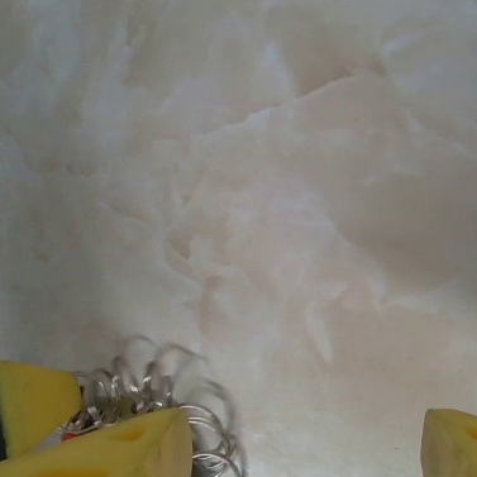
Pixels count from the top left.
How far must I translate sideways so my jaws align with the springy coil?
Close to 7.6cm left.
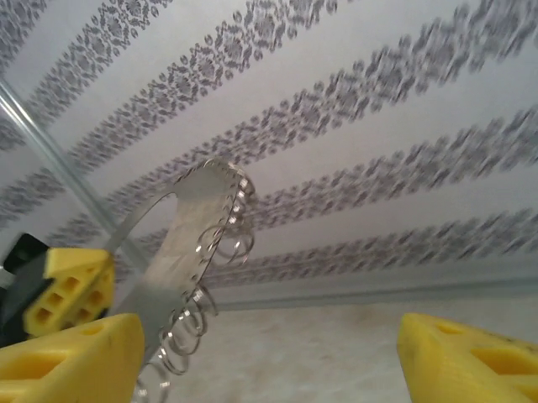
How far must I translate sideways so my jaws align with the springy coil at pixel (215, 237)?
Close to 3.0cm left.
